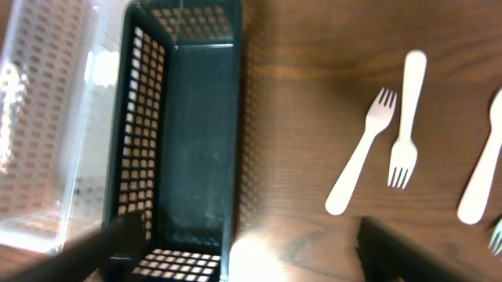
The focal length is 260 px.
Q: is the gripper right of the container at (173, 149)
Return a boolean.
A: true
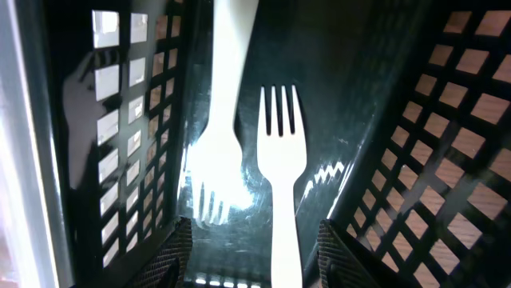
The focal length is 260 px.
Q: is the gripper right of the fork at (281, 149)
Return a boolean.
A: false
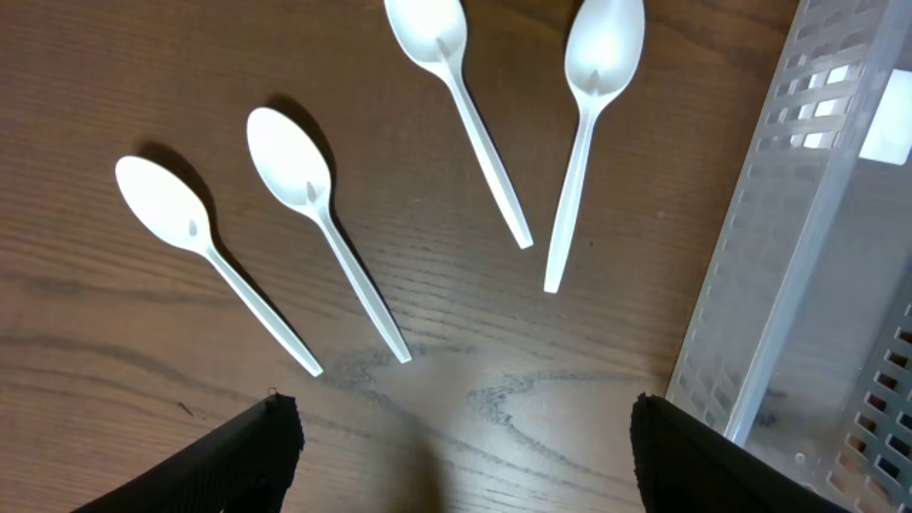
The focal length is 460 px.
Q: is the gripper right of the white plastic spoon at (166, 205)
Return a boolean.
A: true
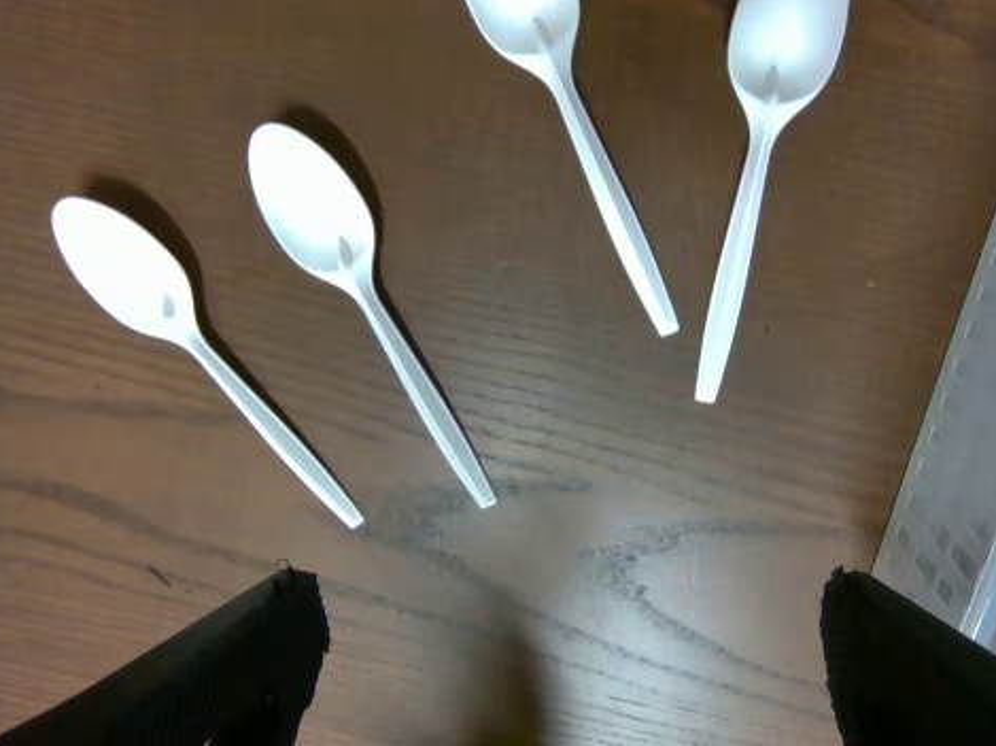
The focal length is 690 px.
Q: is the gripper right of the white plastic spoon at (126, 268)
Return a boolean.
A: true
